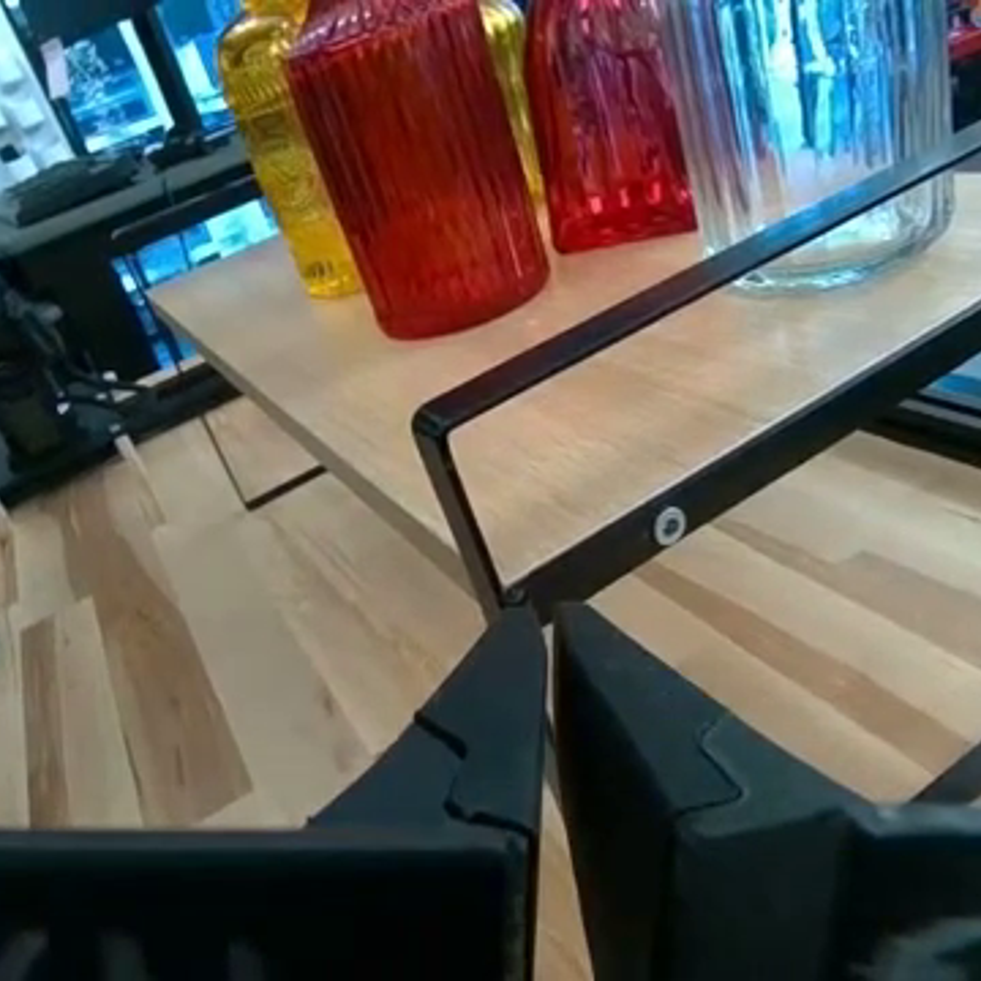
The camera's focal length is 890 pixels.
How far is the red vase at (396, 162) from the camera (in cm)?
27.1
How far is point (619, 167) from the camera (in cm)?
28.7
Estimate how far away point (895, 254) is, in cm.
21.0
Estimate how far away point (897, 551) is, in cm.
34.9
